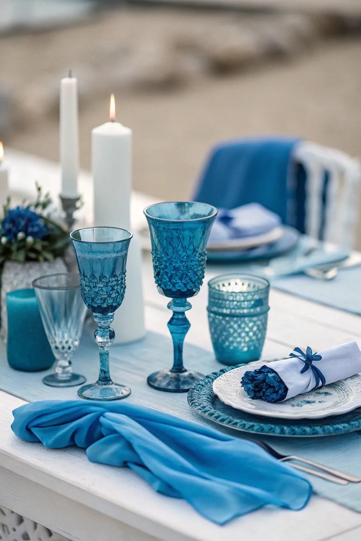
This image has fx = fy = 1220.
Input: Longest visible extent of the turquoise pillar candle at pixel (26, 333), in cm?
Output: about 8.1 cm
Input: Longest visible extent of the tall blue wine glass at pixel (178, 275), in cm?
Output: about 17.3 cm
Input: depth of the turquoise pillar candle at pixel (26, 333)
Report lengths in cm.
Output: about 118.2 cm
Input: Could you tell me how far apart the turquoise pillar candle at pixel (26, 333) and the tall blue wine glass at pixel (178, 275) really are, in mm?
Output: about 173 mm
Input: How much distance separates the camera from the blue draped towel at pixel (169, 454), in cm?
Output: about 98.6 cm
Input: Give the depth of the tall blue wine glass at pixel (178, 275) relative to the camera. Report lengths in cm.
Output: about 111.3 cm
